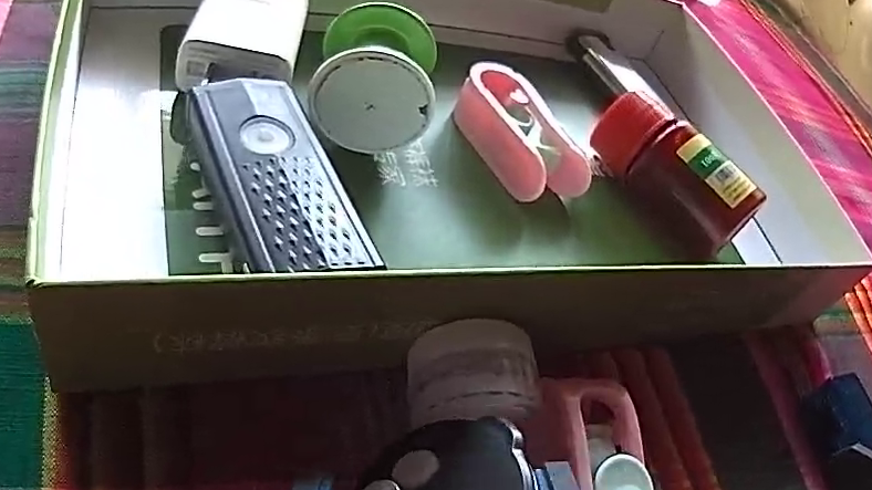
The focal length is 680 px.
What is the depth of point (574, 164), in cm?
19.9
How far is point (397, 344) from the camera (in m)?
0.14
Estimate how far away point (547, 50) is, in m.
0.26
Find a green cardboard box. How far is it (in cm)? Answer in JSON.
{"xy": [138, 291], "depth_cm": 10.4}
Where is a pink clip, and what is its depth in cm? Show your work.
Pixel: (507, 122)
Endpoints: (467, 77), (570, 197)
Size in the image = sqrt((570 - 467)^2 + (197 - 77)^2) = 158 px
True size ≈ 4.9 cm
Distance from the camera = focal length * true size / size in the image = 680 * 4.9 / 158 = 21.1 cm
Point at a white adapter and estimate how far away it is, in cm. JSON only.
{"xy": [249, 27], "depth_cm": 17.8}
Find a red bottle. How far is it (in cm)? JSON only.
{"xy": [673, 171], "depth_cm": 20.2}
